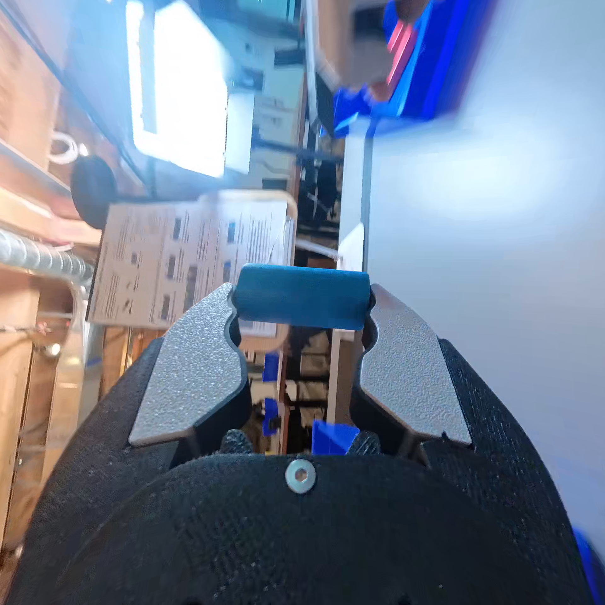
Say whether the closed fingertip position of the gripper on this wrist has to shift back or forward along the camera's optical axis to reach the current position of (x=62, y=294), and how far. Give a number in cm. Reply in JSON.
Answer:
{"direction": "forward", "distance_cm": 271.9}

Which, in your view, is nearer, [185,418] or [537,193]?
[185,418]

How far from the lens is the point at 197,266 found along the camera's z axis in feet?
1.789

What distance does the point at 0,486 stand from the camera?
7.598 feet

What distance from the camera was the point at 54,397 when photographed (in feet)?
8.636

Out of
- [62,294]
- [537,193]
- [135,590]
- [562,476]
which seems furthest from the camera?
[62,294]

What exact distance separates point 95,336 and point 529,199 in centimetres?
365.4

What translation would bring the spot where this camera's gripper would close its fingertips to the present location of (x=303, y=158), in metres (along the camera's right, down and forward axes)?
(0.004, -0.427, 0.621)

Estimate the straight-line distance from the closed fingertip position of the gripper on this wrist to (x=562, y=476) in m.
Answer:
0.210

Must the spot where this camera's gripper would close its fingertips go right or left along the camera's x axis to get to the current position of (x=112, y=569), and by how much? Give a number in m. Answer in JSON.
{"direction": "left", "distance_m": 0.029}

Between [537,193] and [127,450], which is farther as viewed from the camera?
[537,193]

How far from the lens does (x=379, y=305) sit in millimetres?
108

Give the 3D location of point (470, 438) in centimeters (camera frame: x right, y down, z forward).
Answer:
(4.0, 3.2, 6.0)

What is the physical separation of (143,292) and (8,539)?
4.468 m

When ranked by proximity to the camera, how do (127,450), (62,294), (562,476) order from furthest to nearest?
(62,294)
(562,476)
(127,450)

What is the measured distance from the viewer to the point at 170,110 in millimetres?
497

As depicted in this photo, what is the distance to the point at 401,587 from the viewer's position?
3.8cm

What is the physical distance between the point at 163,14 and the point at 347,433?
0.699 m

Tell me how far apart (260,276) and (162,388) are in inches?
2.49

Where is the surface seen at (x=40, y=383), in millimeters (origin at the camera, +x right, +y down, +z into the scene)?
(-3193, 980, 3089)

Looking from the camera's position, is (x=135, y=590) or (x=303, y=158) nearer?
(x=135, y=590)

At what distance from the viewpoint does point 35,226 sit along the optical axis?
222.1 cm

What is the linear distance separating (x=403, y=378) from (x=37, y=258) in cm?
286.3

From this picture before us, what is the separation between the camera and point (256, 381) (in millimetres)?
3525

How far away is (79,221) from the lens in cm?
249.0

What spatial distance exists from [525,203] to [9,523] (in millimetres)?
4947

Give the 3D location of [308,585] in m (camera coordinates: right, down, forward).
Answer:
(0.001, 0.042, 0.038)
